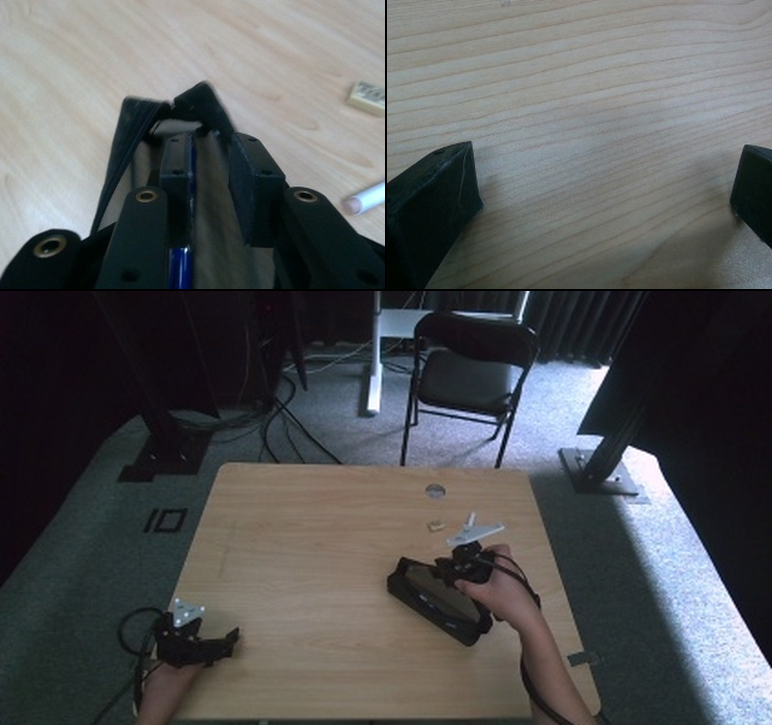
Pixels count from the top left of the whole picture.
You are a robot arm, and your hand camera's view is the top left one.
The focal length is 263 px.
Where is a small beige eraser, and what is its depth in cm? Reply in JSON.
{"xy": [370, 97], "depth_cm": 22.5}
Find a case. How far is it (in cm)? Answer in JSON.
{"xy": [131, 127], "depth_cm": 16.1}
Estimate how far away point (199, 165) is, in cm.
21.9
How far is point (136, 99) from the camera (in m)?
0.176
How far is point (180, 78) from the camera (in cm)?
25.8
